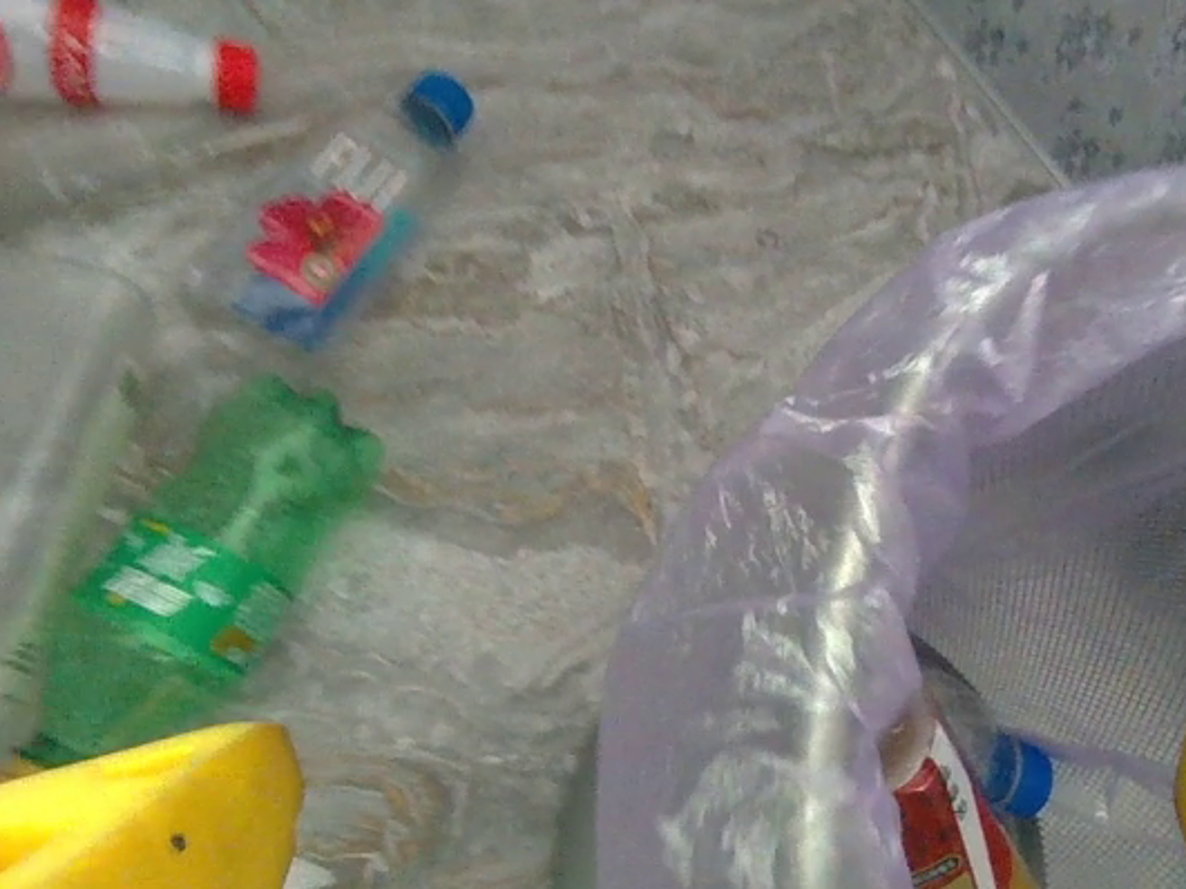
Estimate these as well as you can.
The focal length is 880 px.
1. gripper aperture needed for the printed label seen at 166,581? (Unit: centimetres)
3.4 centimetres
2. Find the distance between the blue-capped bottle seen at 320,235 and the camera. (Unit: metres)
0.347 metres
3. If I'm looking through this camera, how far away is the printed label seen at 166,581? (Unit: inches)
10.8 inches
